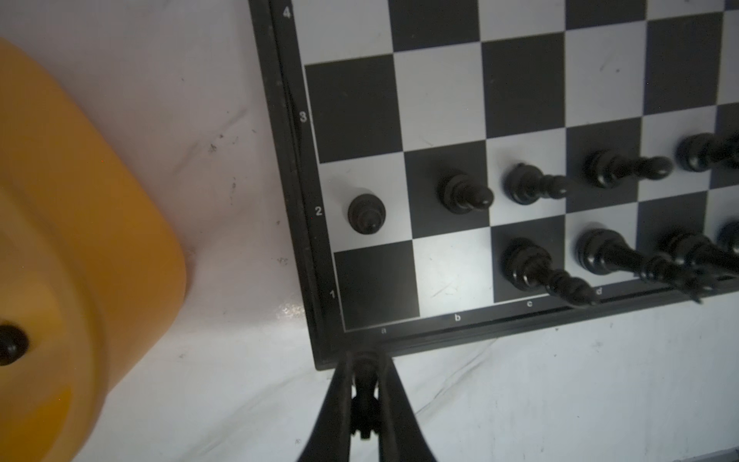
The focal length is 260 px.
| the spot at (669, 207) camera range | 12.2 cm |
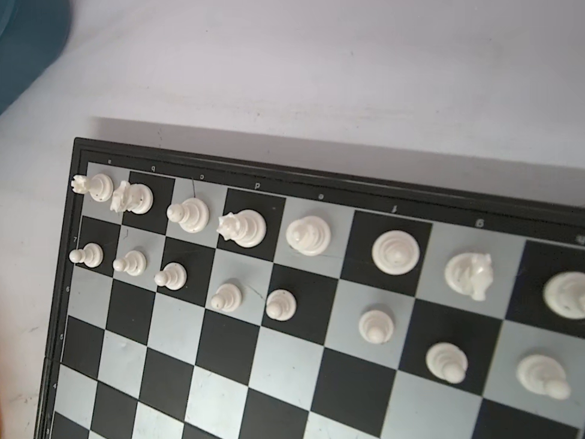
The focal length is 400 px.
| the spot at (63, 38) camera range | 28.3 cm |
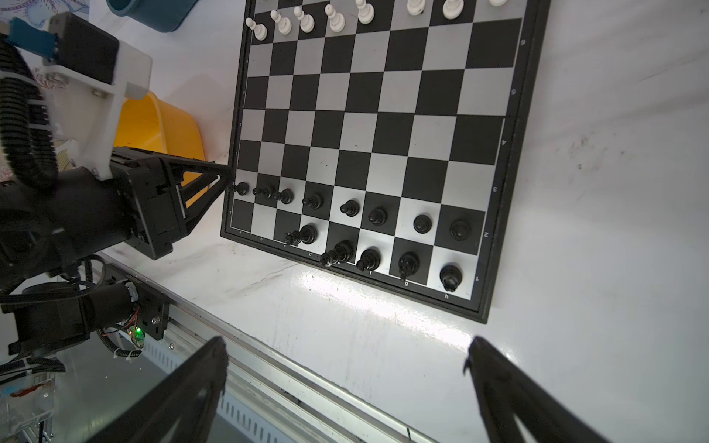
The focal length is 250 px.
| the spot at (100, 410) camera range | 51.0 cm |
